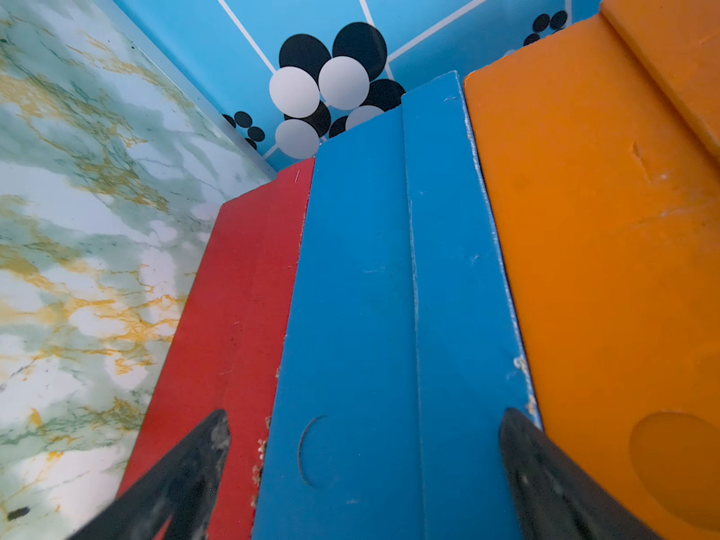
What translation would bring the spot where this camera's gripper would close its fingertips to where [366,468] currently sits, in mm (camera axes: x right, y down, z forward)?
(3, 28, 26)

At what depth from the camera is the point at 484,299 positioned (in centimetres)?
12.7

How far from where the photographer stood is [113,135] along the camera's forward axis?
8.77 inches

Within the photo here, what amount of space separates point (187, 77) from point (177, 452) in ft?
1.196

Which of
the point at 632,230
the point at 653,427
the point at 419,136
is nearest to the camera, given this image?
the point at 653,427

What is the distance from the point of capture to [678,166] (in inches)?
4.60

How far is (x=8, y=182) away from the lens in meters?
0.169

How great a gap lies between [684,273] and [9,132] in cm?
33.2

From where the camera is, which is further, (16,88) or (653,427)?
(16,88)

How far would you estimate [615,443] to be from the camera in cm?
9.6

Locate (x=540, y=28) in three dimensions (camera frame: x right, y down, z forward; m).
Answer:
(0.169, -0.212, 0.272)

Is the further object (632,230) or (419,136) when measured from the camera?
(419,136)

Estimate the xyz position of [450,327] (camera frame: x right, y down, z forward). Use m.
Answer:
(0.038, 0.022, 0.128)

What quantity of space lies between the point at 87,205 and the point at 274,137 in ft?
0.736

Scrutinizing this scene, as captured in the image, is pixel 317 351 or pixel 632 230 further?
pixel 317 351

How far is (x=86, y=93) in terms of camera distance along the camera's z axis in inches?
8.32

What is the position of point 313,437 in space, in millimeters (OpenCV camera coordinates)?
(-21, 70, 141)

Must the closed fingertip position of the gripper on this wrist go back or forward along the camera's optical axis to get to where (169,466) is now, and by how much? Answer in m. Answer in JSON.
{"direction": "back", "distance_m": 0.026}

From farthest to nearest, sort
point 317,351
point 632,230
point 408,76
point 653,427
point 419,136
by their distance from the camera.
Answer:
point 408,76, point 419,136, point 317,351, point 632,230, point 653,427

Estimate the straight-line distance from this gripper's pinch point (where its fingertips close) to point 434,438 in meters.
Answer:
0.034

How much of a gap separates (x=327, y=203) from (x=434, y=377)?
0.133 m

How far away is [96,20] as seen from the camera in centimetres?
22.5

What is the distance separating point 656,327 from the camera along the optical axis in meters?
0.102

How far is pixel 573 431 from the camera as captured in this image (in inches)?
4.00

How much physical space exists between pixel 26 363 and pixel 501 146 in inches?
11.03

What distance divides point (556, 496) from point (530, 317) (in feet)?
0.205

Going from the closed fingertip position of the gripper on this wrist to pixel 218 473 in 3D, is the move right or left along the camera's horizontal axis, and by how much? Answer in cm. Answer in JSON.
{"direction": "left", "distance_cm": 4.2}
